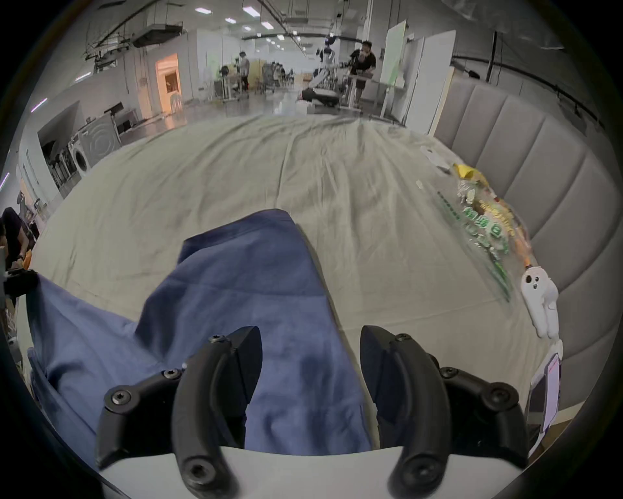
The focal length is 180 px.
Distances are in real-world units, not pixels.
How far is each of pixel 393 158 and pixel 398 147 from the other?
106mm

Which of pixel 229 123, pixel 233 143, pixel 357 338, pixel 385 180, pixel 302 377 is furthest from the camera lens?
pixel 229 123

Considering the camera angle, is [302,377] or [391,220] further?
[391,220]

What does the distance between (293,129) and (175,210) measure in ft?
1.31

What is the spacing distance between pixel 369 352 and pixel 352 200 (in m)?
0.22

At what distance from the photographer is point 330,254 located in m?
0.21

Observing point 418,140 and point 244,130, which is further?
point 418,140

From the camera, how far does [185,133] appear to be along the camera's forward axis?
485 mm

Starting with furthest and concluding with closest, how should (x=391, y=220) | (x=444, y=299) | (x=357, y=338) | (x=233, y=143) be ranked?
(x=233, y=143) → (x=391, y=220) → (x=444, y=299) → (x=357, y=338)

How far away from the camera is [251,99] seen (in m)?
3.43

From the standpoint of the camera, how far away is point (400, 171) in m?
0.35

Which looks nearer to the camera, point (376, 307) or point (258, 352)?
point (258, 352)

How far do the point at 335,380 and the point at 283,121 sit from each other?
67.5 centimetres

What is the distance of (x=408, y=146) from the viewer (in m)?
0.47

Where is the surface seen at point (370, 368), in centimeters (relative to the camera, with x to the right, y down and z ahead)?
(3.5, 7.0, 9.1)

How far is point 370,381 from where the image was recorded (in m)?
0.09

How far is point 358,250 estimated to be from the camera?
212mm

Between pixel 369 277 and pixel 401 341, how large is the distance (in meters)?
0.12

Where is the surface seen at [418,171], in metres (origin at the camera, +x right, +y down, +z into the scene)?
(0.247, -0.181, 0.358)

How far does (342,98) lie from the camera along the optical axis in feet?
9.68

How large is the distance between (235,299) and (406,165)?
43.9cm

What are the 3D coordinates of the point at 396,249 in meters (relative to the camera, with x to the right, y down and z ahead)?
(0.107, -0.001, 0.217)

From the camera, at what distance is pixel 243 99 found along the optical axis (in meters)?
3.54
